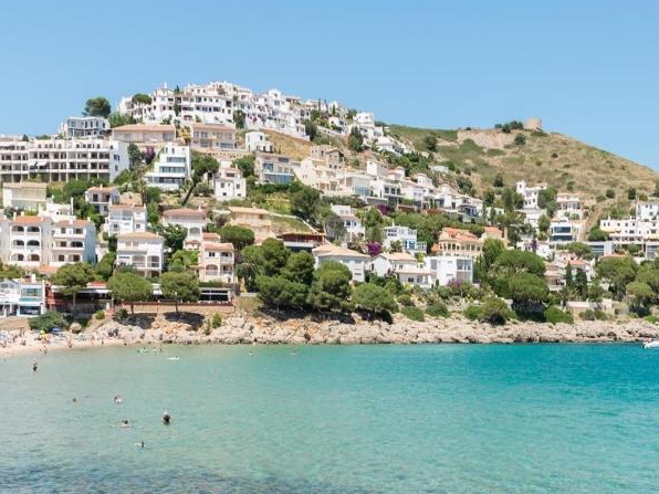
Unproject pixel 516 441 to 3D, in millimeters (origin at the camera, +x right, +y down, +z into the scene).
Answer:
(8225, 8557, 38614)

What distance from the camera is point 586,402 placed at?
54.0m

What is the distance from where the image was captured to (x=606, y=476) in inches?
1199

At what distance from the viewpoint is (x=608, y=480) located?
29843 millimetres

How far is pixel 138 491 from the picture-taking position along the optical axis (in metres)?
28.9

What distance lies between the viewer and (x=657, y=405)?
2089 inches

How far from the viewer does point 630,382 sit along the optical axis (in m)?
67.0

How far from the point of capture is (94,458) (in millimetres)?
34714

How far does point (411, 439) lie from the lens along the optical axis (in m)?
39.0

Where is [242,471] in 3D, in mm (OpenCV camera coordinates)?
(-3054, 8013, 32071)

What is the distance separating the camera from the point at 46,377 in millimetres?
66214
